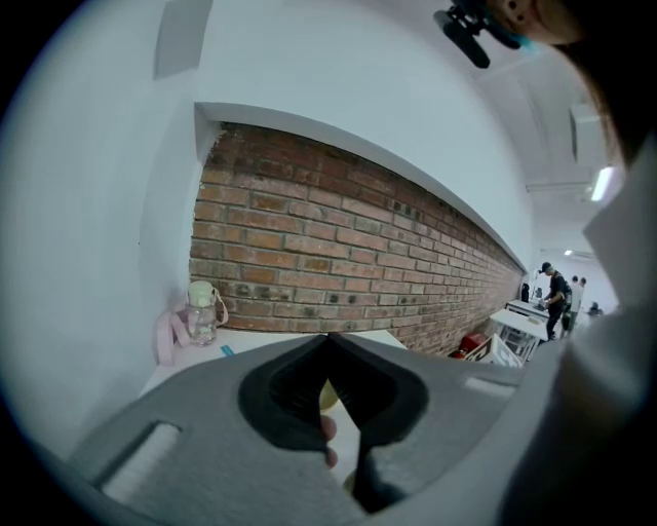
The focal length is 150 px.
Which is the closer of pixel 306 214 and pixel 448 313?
pixel 306 214

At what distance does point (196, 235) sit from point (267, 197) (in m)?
0.257

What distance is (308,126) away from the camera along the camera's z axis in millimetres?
351

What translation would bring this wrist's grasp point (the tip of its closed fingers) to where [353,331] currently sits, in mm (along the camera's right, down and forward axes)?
(101, 249, 524)

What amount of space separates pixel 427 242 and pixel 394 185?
1.112 ft

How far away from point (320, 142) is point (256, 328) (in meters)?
0.702

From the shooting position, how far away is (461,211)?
0.690 metres

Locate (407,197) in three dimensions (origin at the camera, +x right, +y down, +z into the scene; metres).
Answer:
(0.354, -0.288, 0.626)

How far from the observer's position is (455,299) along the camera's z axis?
89.8 centimetres

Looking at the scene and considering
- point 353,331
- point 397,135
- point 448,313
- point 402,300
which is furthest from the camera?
point 448,313

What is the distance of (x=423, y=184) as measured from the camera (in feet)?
1.814

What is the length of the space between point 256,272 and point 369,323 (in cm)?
51.1

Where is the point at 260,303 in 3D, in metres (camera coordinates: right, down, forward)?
(-0.232, 0.143, 0.493)

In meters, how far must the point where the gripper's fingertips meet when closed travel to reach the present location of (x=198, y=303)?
0.403

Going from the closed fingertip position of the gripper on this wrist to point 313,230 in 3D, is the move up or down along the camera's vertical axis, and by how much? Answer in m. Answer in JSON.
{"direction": "up", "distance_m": 0.159}

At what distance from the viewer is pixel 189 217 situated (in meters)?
0.371

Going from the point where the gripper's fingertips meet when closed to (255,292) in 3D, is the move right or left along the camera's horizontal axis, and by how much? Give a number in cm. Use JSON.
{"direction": "left", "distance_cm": 25.2}

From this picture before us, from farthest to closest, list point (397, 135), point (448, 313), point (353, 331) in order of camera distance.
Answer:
point (448, 313) → point (353, 331) → point (397, 135)

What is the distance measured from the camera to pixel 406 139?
1.342 ft

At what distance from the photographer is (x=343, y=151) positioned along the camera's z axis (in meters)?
0.503

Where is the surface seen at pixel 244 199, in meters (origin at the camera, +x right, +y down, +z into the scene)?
(-0.261, -0.194, 0.433)

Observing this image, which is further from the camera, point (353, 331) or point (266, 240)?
point (353, 331)

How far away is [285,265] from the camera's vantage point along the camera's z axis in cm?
50.5

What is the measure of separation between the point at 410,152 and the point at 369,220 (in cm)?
28.5

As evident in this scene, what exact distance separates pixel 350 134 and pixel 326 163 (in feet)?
0.496

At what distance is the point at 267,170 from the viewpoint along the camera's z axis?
43.8 centimetres

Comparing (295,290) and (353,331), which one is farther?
(353,331)
